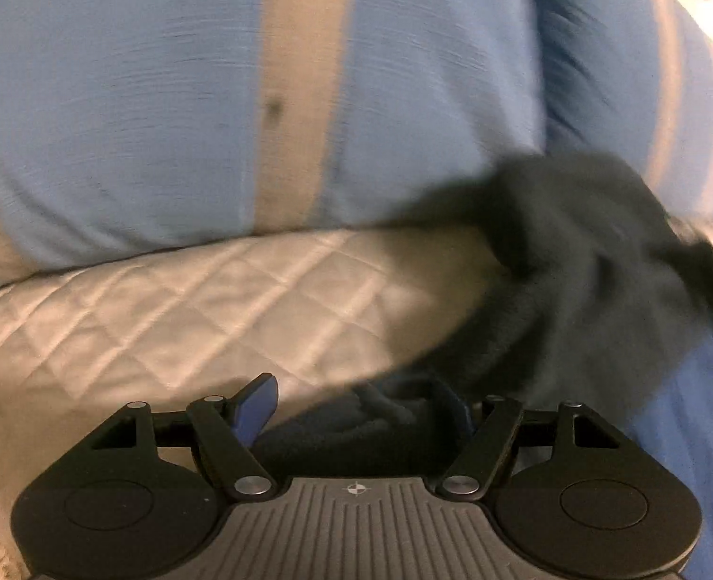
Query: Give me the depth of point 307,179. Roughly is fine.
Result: 23 centimeters
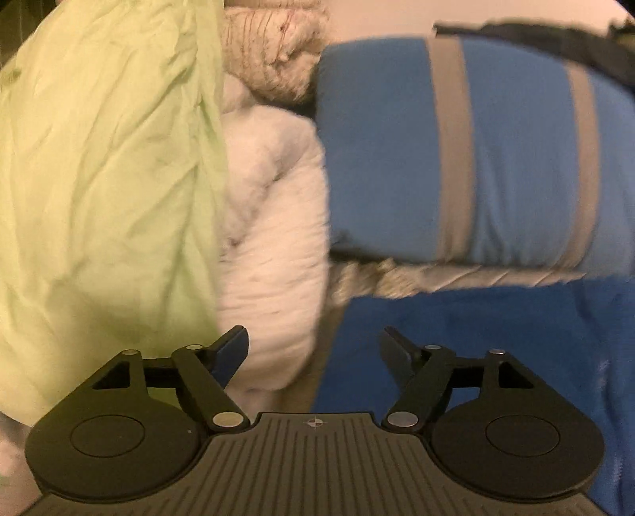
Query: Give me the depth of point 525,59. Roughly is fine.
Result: 23 centimeters
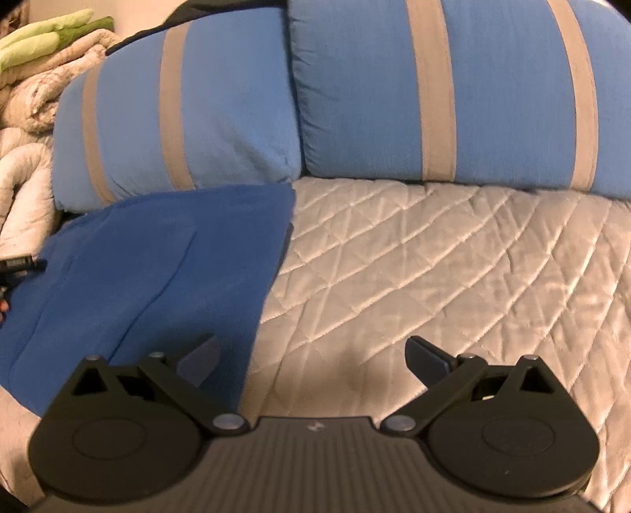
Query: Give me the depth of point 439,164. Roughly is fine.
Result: 32 centimeters
